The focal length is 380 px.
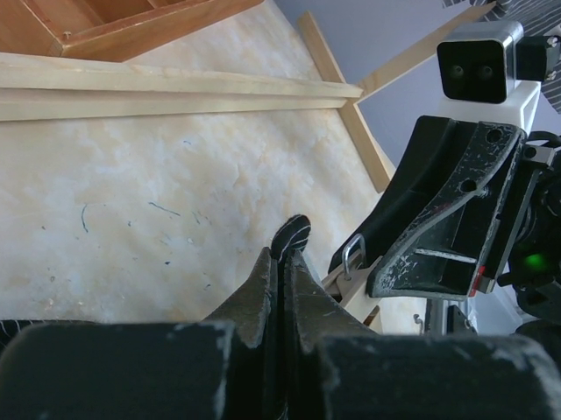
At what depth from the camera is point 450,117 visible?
0.24 m

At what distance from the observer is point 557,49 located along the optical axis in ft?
0.69

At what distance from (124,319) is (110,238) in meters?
0.05

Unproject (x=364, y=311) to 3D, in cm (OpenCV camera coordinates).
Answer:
(3.9, 4.7, 17.5)

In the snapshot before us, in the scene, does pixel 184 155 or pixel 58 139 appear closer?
pixel 58 139

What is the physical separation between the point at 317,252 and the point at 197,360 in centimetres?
34.4

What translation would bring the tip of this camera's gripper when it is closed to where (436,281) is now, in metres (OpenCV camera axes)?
(0.086, 0.020, 0.060)

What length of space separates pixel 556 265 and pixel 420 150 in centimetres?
14.5

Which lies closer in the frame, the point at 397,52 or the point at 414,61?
the point at 414,61

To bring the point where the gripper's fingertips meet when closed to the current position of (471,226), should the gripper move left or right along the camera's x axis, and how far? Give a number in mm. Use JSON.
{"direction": "right", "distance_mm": 102}

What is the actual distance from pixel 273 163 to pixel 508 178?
0.724 ft

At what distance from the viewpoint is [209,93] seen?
0.947ft

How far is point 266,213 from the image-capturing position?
1.119 ft

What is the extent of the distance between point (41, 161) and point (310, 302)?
0.656 ft

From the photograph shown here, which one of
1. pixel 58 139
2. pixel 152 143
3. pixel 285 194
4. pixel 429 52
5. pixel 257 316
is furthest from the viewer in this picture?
pixel 429 52

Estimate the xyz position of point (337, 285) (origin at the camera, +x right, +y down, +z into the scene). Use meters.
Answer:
(0.026, 0.035, 0.177)

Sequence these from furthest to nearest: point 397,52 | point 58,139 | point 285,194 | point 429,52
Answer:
1. point 397,52
2. point 429,52
3. point 285,194
4. point 58,139

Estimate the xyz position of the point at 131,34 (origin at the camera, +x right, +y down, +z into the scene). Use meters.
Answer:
(-0.099, -0.117, 0.250)

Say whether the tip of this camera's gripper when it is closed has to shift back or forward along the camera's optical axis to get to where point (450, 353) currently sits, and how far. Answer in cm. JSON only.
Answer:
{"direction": "back", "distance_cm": 11.7}

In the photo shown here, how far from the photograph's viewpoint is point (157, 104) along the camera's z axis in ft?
0.90

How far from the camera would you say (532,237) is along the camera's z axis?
269mm

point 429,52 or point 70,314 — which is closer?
point 70,314

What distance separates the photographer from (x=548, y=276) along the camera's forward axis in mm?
270

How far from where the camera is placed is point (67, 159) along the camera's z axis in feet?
0.75

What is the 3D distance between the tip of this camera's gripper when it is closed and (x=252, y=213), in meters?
0.18

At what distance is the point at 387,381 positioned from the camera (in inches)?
1.20

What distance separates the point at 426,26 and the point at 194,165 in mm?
438
